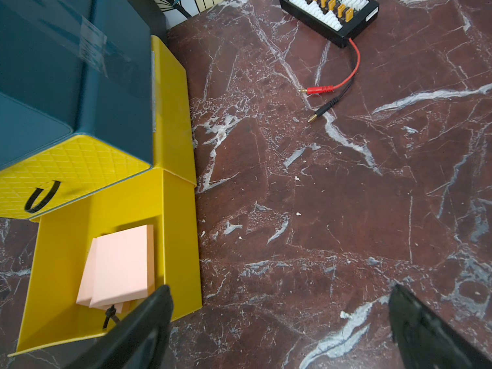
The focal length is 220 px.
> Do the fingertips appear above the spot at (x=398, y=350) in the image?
Yes.
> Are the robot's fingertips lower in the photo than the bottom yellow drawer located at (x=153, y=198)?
Yes.
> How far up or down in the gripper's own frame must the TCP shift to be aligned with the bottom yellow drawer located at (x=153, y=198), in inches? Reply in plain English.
In the gripper's frame, the vertical correction needed to align with the bottom yellow drawer located at (x=153, y=198) is 3.3 in down.
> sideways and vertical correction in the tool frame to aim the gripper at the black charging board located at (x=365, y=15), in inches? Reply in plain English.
To line the gripper up with the black charging board located at (x=365, y=15) in its own frame, it should move 4.5 in to the right and 5.1 in up.
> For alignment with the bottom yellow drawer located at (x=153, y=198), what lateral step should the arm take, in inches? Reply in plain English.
The side offset from the fingertips to the bottom yellow drawer located at (x=153, y=198) works out to 7.1 in to the left.
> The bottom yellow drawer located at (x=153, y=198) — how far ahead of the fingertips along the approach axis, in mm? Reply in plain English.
The approach-axis offset between the TCP and the bottom yellow drawer located at (x=153, y=198) is 197 mm.
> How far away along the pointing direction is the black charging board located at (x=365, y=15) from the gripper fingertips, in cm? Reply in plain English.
The gripper's remaining advance to be level with the black charging board located at (x=365, y=15) is 28.6 cm.
